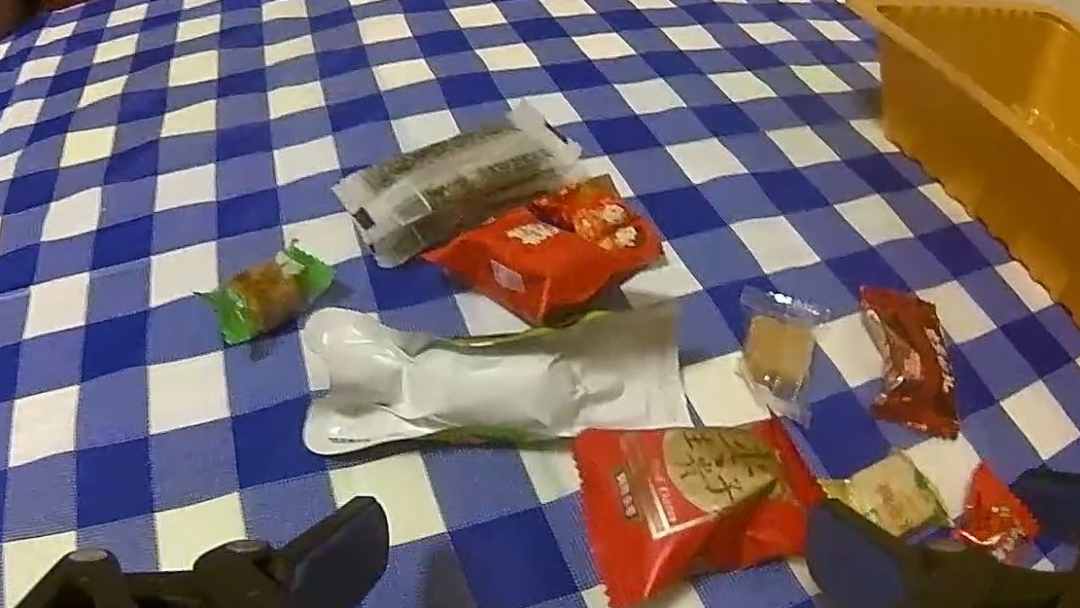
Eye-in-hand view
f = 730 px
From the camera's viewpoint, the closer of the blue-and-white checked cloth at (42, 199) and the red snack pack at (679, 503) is the red snack pack.
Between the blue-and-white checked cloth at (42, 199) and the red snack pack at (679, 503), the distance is 29.7 cm.
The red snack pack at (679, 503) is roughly 3.9 cm across.
